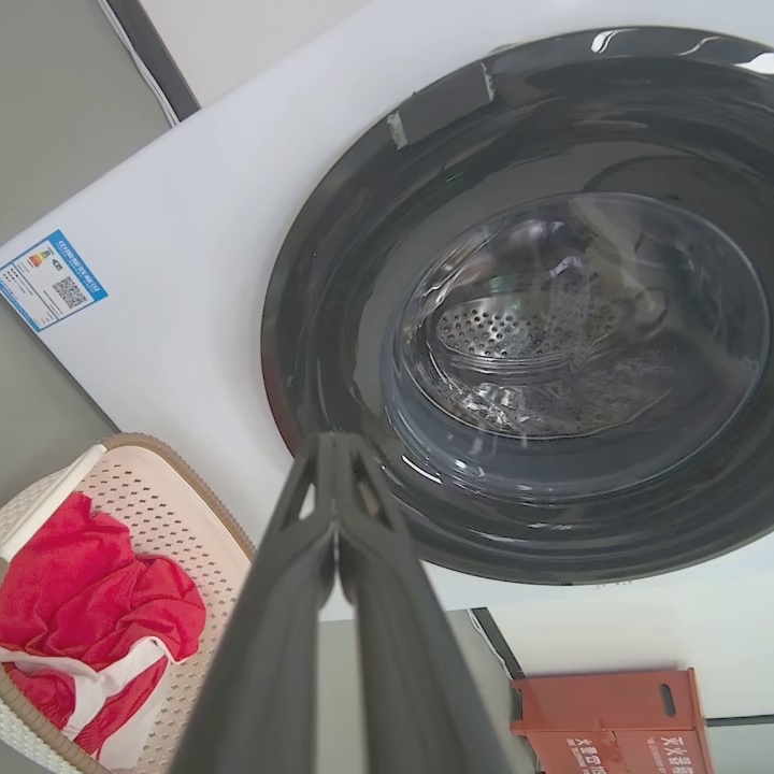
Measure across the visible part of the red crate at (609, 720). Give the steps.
Actual span: about 44.9 cm
Edge pixels: (512, 720), (704, 720)
Span in pixels = 704 - 512 = 192 px
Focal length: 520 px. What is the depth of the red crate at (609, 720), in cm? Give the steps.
Distance from the camera = focal length * actual span / span in pixels = 520 * 44.9 / 192 = 121.6 cm
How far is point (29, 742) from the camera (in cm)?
31.5
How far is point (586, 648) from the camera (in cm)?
126.5
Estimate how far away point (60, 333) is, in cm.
50.1
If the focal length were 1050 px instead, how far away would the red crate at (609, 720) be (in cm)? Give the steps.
Distance from the camera = focal length * actual span / span in pixels = 1050 * 44.9 / 192 = 245.5 cm
